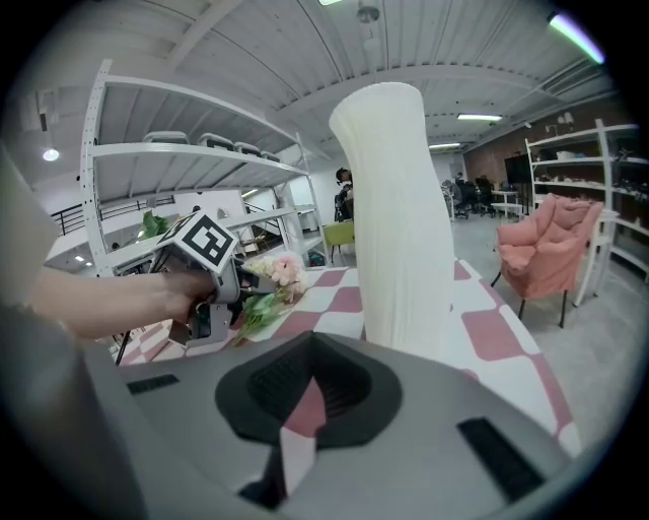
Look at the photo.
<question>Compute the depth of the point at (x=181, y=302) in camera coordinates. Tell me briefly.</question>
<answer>Maybe 6 inches.</answer>
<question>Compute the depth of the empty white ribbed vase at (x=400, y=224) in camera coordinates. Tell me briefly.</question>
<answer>Maybe 4 inches.</answer>
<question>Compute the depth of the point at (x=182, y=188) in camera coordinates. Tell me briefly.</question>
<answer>Maybe 37 inches.</answer>
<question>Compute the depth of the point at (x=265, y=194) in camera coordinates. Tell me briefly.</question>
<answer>Maybe 222 inches.</answer>
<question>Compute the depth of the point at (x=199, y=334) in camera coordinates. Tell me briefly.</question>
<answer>Maybe 6 inches.</answer>
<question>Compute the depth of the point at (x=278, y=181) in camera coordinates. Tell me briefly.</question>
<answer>Maybe 71 inches.</answer>
